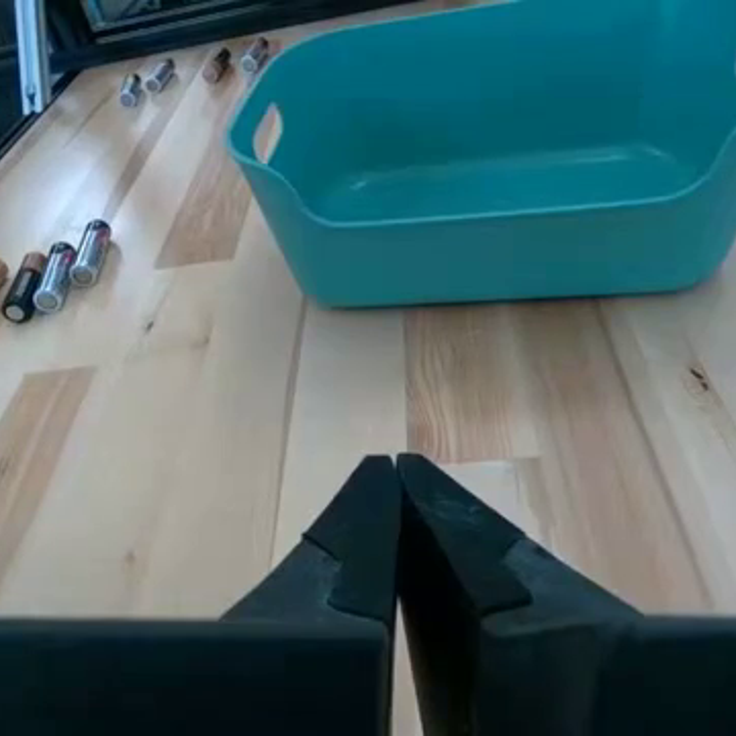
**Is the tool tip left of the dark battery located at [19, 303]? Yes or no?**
No

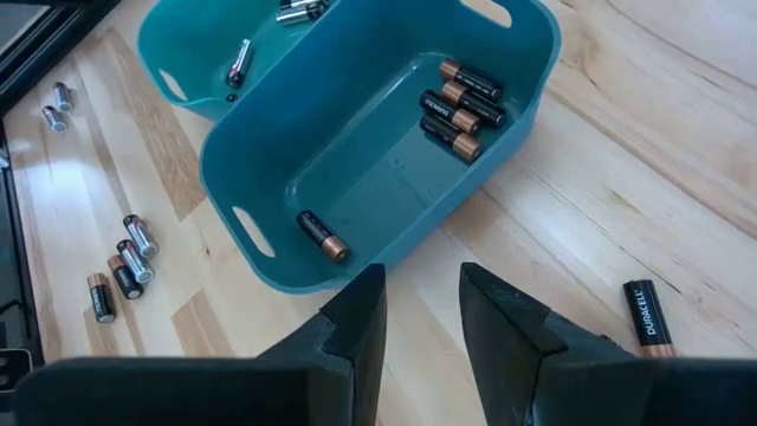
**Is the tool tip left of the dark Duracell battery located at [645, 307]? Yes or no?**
Yes

